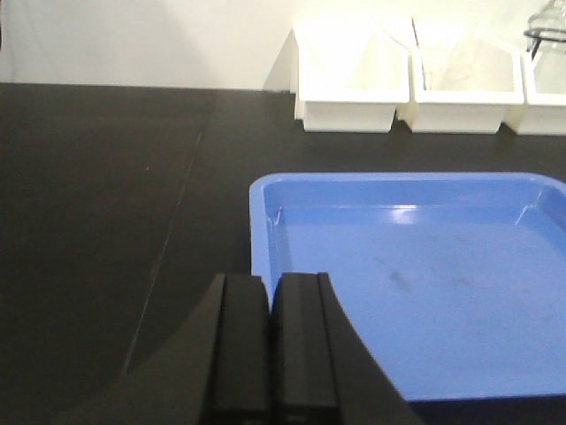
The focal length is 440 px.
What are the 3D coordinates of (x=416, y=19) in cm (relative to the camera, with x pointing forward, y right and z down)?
(77.5, 25.3, -30.9)

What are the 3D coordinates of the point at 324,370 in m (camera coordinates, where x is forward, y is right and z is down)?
(0.077, 0.009, 0.031)

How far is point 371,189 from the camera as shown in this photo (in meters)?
0.46

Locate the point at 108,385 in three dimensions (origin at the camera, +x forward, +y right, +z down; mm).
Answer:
(285, -106, 124)

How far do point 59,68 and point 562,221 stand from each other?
2.639ft

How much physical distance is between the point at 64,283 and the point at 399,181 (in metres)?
0.33

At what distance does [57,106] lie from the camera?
0.72m

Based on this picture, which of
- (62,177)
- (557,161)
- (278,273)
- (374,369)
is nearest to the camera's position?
(374,369)

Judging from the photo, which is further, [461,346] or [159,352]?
[461,346]

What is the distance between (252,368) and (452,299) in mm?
316

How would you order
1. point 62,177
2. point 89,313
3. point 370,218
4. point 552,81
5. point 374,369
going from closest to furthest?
point 374,369, point 89,313, point 370,218, point 62,177, point 552,81

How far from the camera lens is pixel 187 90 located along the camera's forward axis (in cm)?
80.8

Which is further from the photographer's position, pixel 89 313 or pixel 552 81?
pixel 552 81

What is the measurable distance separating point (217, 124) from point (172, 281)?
0.36 meters

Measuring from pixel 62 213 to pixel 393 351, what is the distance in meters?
0.34

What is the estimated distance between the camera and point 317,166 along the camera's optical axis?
1.840ft

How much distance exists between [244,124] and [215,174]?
6.68 inches

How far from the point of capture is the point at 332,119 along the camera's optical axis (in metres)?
0.65

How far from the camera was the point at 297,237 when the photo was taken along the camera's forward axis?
1.390 ft

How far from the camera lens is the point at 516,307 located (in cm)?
34.8

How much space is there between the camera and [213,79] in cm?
81.5

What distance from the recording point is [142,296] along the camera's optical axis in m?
0.35
